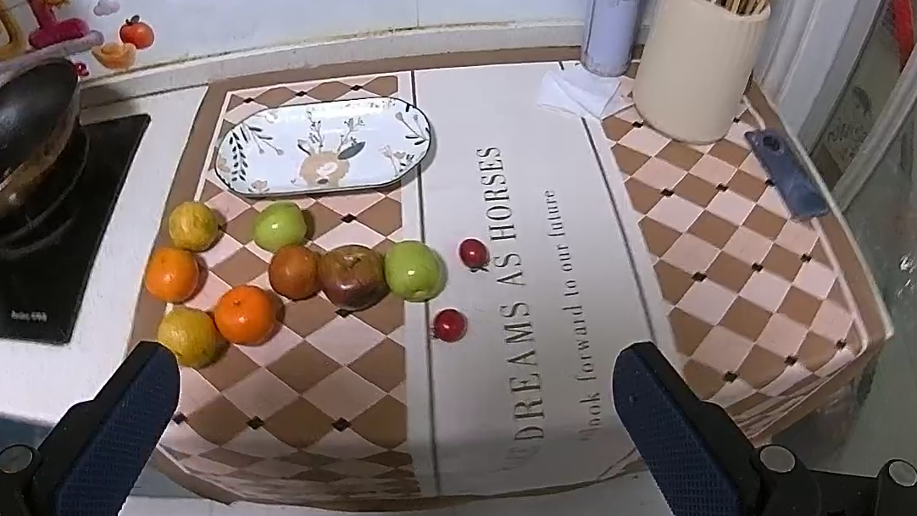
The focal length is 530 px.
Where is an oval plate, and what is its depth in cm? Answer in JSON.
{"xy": [354, 142], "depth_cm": 66.8}
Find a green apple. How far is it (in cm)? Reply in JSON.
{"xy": [415, 272], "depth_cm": 50.0}
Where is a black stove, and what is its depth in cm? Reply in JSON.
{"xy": [10, 280], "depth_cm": 58.2}
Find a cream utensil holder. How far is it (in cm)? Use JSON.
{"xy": [697, 58], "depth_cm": 52.9}
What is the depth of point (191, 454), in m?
0.46
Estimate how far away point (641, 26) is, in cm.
72.1
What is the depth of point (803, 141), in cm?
71.2
